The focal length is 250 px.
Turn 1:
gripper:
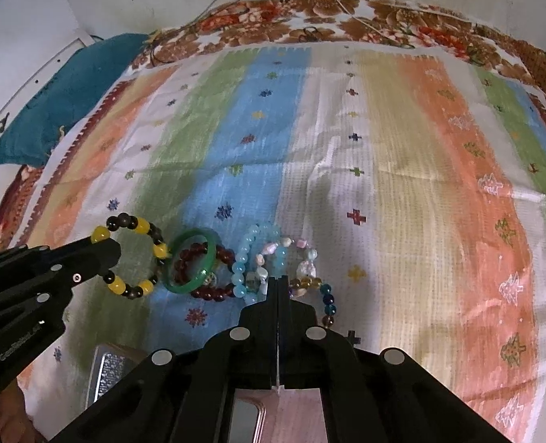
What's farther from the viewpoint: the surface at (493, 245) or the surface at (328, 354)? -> Looks like the surface at (493, 245).
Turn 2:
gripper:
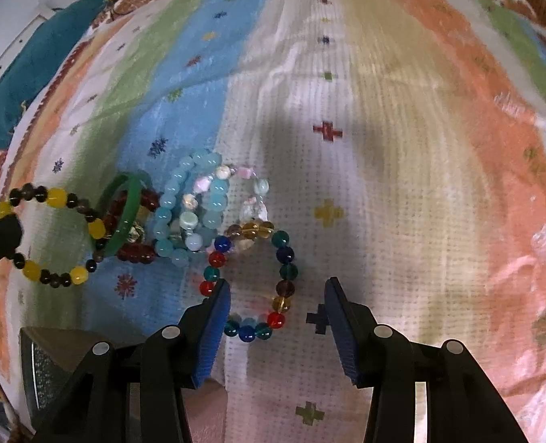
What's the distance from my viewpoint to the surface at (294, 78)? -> 175 millimetres or so.
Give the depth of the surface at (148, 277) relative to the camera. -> 155 millimetres.
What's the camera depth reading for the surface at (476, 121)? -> It's 135 millimetres away.
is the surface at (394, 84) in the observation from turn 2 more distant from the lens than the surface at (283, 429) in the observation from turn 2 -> yes
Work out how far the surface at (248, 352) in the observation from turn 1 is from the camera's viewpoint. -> 74 millimetres from the camera.
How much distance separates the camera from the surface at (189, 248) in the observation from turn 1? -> That's 257 millimetres.
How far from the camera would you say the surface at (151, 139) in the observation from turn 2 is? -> Depth: 195 millimetres.
